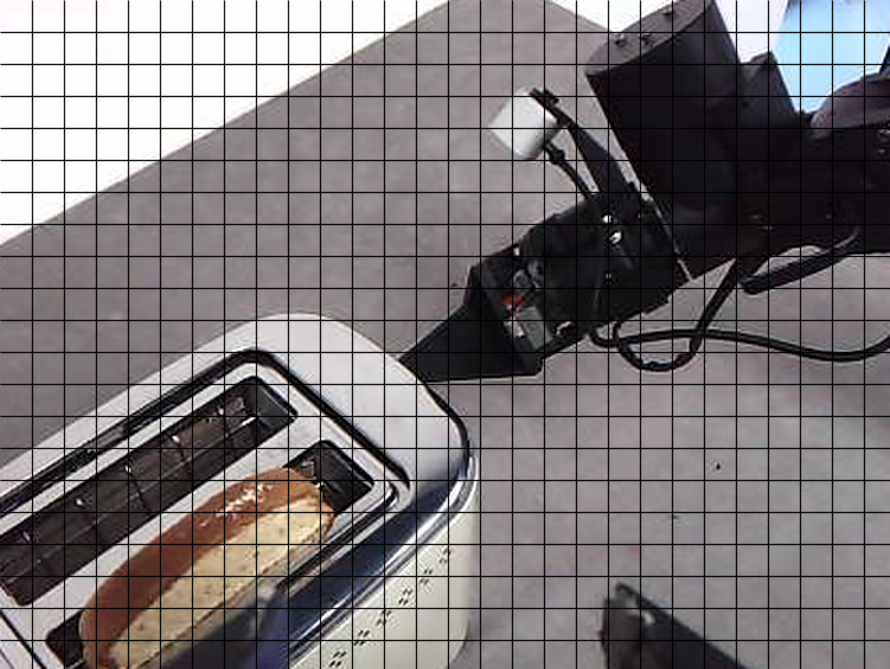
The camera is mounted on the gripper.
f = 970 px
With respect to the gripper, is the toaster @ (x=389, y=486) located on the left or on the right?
Left, as far as I can tell.

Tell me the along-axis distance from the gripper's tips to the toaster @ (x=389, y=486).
About 26.9cm along the axis.

